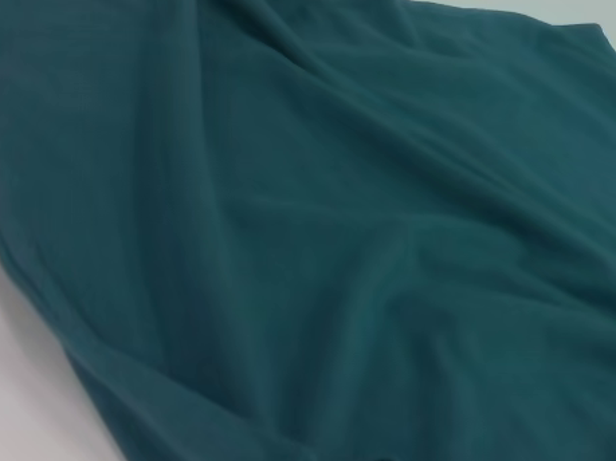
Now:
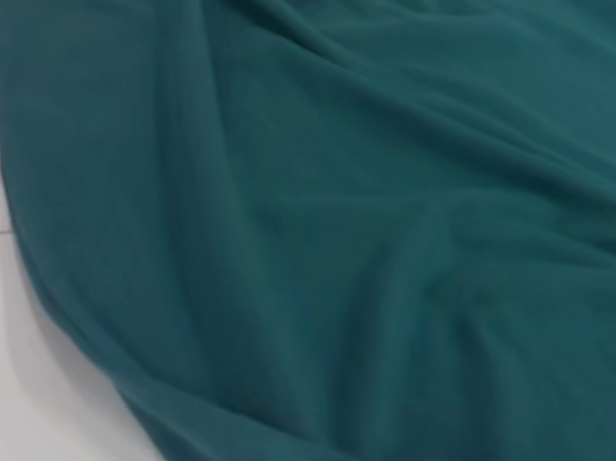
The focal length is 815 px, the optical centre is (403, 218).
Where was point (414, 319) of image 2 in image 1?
[375, 330]
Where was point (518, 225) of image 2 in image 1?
[485, 256]
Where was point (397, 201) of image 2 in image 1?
[370, 217]
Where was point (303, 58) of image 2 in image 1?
[291, 71]
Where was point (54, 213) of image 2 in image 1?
[23, 180]
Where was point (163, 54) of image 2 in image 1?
[152, 46]
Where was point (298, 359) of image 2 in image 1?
[257, 352]
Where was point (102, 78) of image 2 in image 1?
[88, 60]
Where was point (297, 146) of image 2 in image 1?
[275, 152]
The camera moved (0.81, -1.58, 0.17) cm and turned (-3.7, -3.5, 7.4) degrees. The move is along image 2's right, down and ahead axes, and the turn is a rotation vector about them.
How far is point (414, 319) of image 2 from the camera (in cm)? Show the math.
In image 1: (375, 330)
Lens distortion: small
With the camera's turn undone = (375, 330) rotated by (3.7, 3.5, -7.4) degrees = (436, 276)
Shift in y = 276 - 319 = -43 px
Pixels from centre = 276 - 218 = 58 px
Depth = (focal length · move down - pixels from centre · move ahead) / shift = (815 · (-1.58) - 58 · 0.17) / (-43) = (-1287.7 - 9.86) / (-43) = -1297.56 / (-43) = 30.2 cm
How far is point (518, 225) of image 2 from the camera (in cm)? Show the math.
In image 1: (485, 256)
Lens distortion: small
With the camera's turn undone = (485, 256) rotated by (3.7, 3.5, -7.4) degrees = (536, 189)
Shift in y = 189 - 225 = -36 px
Pixels from centre = 189 - 218 = -29 px
Depth = (focal length · move down - pixels from centre · move ahead) / shift = (815 · (-1.58) - (-29) · 0.17) / (-36) = (-1287.7 - (-4.93)) / (-36) = -1282.77 / (-36) = 35.6 cm
